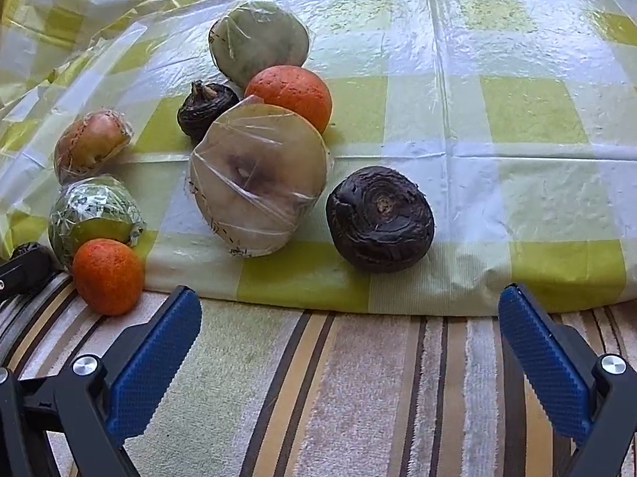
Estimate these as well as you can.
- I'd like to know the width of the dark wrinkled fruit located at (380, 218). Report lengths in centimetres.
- About 4.0 cm
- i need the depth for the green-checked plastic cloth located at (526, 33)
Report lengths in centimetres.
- About 22.8 cm
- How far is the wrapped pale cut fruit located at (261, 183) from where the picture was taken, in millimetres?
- About 144 mm
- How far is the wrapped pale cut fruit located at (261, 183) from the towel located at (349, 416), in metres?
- About 0.094 m
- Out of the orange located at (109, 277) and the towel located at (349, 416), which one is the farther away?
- The orange
